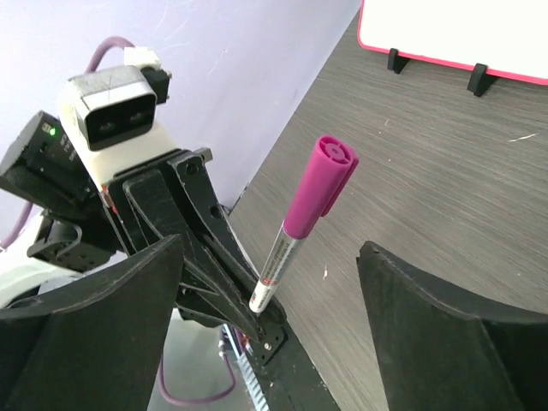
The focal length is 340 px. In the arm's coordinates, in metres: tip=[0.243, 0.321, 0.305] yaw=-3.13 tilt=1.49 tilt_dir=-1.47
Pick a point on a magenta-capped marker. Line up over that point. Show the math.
Magenta-capped marker: pixel (334, 162)
Spot straight below the gripper: (495, 337)
Error right in the image ≈ 0.058 m (measured in the arm's xy plane; from this camera angle, the point appears left of the landing spot)
Error up in the image ≈ -0.005 m (measured in the arm's xy plane; from this camera angle, the point appears above the landing spot)
Image right, in the arm's axes = (cos(yaw), sin(yaw)) = (cos(-3.13), sin(-3.13)) = (-1.000, -0.012)
Image up, in the arm's axes = (-sin(yaw), cos(yaw)) = (0.012, -1.000)
Move = error right × image right + error up × image up = 0.058 × (-1.000, -0.012) + (-0.005) × (0.012, -1.000) = (-0.058, 0.004) m
New position = tip + move = (0.243, 0.321) + (-0.058, 0.004) = (0.185, 0.325) m
Length of the move = √((-0.058)² + 0.004²) = 0.058 m
Already lined up (within 0.02 m)? 0.058 ≥ 0.02, so no
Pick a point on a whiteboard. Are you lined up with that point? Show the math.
Whiteboard: pixel (465, 33)
Spot straight below the gripper: (495, 337)
Error right in the image ≈ 0.094 m (measured in the arm's xy plane; from this camera angle, the point appears left of the landing spot)
Error up in the image ≈ 0.318 m
Image right, in the arm's axes = (cos(yaw), sin(yaw)) = (cos(-3.13), sin(-3.13)) = (-1.000, -0.012)
Image up, in the arm's axes = (-sin(yaw), cos(yaw)) = (0.012, -1.000)
Move = error right × image right + error up × image up = 0.094 × (-1.000, -0.012) + 0.318 × (0.012, -1.000) = (-0.090, -0.319) m
New position = tip + move = (0.243, 0.321) + (-0.090, -0.319) = (0.153, 0.002) m
Length of the move = √((-0.090)² + (-0.319)²) = 0.331 m
Lined up (within 0.02 m)? 0.331 ≥ 0.02, so no
